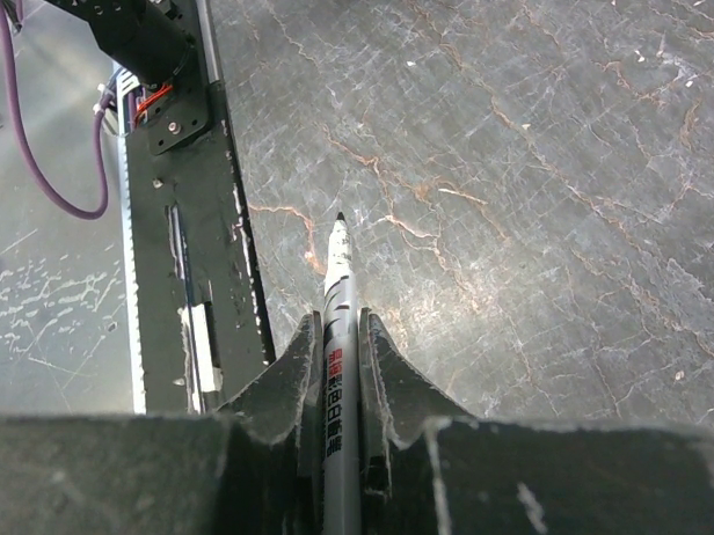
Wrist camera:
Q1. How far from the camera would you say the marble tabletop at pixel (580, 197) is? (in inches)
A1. It's roughly 11.6in from the lens.

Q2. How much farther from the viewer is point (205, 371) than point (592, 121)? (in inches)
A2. By about 2.8in.

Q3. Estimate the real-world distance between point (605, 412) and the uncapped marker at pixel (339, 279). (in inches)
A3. About 7.2in, straight-line.

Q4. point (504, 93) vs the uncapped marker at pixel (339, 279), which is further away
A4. I think point (504, 93).

